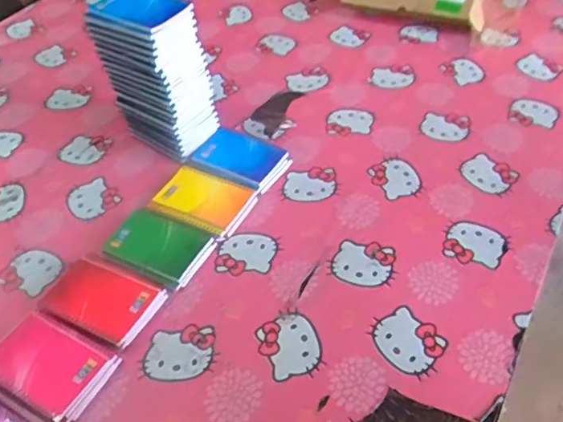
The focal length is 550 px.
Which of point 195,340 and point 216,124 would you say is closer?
point 195,340

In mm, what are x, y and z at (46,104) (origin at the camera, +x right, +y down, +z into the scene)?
(-439, -200, 1060)

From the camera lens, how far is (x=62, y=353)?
65.8 centimetres

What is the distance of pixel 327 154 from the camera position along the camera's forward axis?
0.90 meters

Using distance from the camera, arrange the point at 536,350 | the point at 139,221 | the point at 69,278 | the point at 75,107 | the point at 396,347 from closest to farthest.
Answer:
the point at 396,347
the point at 69,278
the point at 139,221
the point at 75,107
the point at 536,350

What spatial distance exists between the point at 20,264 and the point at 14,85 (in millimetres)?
494

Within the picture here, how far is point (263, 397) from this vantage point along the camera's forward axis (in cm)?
62.5

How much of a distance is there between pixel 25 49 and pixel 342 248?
87.1 centimetres

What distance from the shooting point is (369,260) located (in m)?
0.75

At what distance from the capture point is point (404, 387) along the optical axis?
619 mm

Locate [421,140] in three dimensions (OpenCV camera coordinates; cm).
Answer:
(23.6, -11.8, 92.1)

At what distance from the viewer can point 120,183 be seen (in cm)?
89.3

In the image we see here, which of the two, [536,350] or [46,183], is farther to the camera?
[536,350]

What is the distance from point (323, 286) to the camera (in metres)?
0.73

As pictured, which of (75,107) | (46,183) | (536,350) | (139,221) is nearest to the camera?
(139,221)

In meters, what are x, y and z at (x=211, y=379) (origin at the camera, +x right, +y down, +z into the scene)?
(-0.081, 0.196, 0.647)

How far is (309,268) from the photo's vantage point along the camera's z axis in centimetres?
74.5

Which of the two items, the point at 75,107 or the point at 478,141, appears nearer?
the point at 478,141

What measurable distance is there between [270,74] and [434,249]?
0.50 metres

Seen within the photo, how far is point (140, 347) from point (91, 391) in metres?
0.07

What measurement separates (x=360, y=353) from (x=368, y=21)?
0.78 metres

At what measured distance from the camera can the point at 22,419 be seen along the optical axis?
624mm

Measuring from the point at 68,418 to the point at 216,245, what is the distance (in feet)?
0.92
